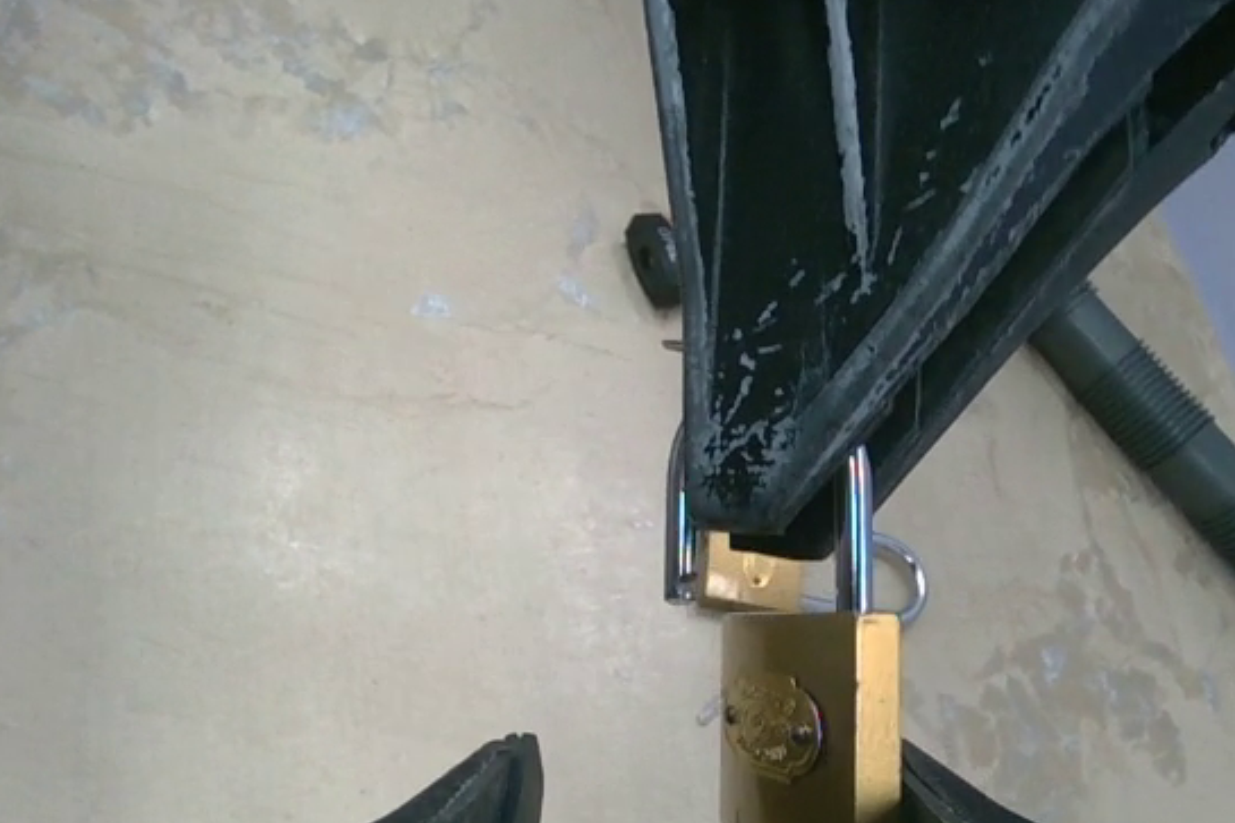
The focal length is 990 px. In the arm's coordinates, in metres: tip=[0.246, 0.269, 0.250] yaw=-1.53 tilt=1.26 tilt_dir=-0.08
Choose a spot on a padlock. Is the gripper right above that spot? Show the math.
Padlock: pixel (812, 665)
Going straight down, the gripper lands at: (697, 766)
Gap right in the picture ≈ 0.000 m
Gap up in the picture ≈ 0.003 m
Picture right, in the arm's axes = (cos(yaw), sin(yaw)) = (cos(-1.53), sin(-1.53)) = (0.041, -0.999)
Picture up, in the arm's axes = (-sin(yaw), cos(yaw)) = (0.999, 0.041)
Move = gap right × picture right + gap up × picture up = 0.000 × (0.041, -0.999) + 0.003 × (0.999, 0.041) = (0.003, 0.000) m
New position = tip + move = (0.246, 0.269) + (0.003, 0.000) = (0.249, 0.269) m
Length of the move = √(0.003² + 0.000²) = 0.003 m
Lined up (within 0.02 m)? 0.003 < 0.02, so yes
